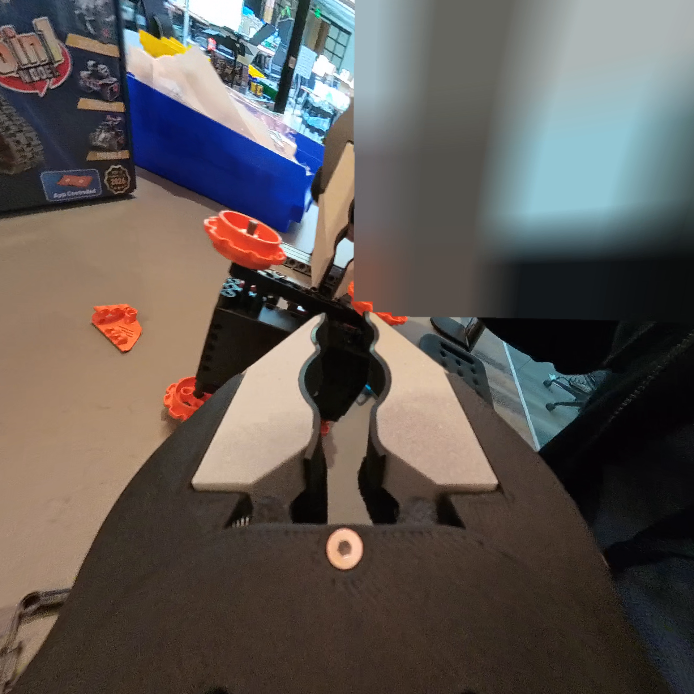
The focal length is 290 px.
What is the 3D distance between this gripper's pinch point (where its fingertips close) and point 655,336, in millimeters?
252

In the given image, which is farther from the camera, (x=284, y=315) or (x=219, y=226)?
(x=284, y=315)

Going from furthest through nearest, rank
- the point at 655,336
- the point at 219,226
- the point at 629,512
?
the point at 655,336 → the point at 629,512 → the point at 219,226

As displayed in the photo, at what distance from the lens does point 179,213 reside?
37.2cm

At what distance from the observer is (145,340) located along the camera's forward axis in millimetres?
231

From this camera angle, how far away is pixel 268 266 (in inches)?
5.69

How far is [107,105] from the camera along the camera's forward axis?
0.917ft

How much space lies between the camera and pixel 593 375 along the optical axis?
2.753 metres

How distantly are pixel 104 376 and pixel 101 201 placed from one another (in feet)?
0.805

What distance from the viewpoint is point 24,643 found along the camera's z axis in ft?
0.382

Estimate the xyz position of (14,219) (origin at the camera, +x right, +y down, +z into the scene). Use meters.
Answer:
(-0.292, -0.111, 0.255)

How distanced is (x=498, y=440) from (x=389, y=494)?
0.178 meters

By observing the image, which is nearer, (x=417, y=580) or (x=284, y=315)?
(x=417, y=580)

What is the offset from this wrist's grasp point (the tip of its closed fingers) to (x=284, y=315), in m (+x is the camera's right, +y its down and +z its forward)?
(-0.037, -0.003, 0.019)

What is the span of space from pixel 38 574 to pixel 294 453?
6.25 inches

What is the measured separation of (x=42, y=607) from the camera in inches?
4.87

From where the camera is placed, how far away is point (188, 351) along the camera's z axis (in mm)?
241

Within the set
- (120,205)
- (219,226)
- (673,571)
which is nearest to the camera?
(219,226)

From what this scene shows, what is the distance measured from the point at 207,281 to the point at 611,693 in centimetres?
34.5

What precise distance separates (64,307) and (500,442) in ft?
0.975

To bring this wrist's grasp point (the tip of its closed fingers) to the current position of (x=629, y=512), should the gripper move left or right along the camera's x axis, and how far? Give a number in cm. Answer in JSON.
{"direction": "right", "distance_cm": 19.4}

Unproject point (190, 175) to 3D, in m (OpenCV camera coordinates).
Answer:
(-0.220, -0.241, 0.409)

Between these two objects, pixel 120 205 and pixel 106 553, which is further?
pixel 120 205

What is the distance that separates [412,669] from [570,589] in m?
0.030

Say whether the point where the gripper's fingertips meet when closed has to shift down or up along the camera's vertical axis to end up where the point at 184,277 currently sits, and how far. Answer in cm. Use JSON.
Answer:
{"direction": "up", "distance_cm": 5.5}

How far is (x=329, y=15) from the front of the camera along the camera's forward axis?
453.5 centimetres

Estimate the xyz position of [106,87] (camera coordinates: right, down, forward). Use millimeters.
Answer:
(-225, -242, 272)
